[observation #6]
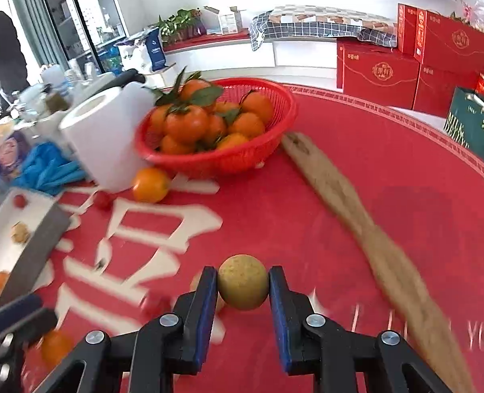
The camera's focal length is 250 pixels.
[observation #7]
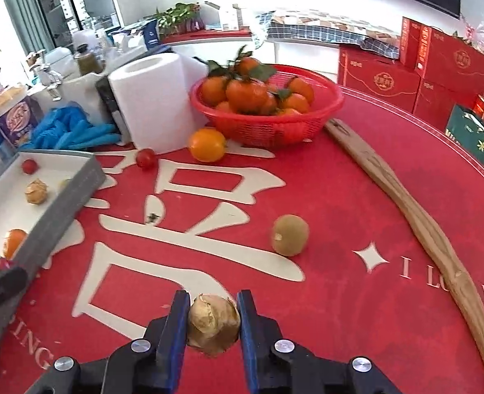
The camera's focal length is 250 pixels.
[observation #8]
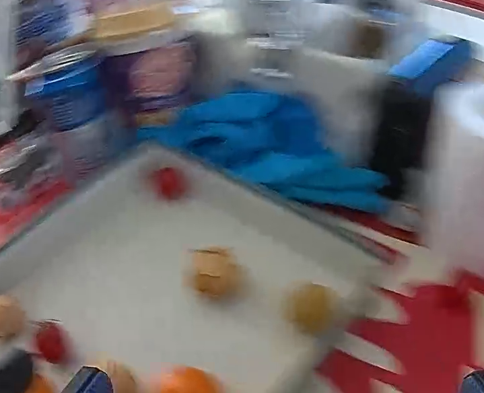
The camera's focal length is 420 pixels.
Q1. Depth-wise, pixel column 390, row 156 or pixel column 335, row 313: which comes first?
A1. Pixel column 335, row 313.

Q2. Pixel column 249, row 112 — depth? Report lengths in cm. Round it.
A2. 29 centimetres.

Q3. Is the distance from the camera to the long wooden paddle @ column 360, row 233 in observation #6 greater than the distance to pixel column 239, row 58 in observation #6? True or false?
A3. False.

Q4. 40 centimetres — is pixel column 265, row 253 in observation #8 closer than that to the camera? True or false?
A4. True.

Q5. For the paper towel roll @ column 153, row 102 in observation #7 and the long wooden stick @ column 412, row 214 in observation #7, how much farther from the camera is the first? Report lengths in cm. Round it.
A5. 4 centimetres.

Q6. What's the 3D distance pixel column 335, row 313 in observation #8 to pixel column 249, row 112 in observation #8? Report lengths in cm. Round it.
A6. 16 centimetres.

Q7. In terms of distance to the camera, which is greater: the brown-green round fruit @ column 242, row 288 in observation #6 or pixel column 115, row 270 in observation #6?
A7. Pixel column 115, row 270 in observation #6.

